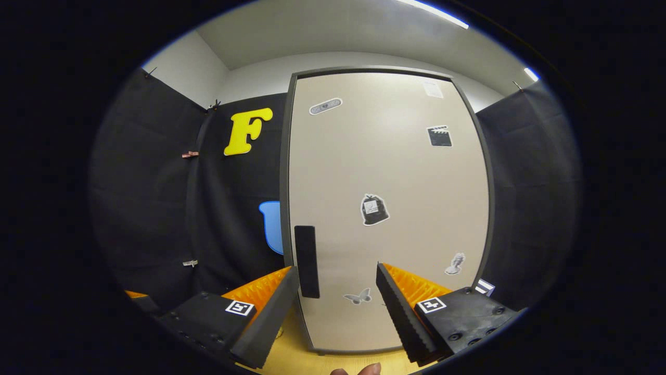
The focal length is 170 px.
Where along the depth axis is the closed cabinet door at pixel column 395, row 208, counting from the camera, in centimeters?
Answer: That's 23.3 cm.
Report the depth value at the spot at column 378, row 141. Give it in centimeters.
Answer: Maybe 24.3 cm.
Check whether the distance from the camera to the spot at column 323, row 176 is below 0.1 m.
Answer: No
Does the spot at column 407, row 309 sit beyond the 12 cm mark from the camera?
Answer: No
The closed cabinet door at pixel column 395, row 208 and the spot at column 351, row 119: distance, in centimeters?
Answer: Close to 17.6 cm.
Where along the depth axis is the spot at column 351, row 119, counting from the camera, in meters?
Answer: 0.252 m, roughly.
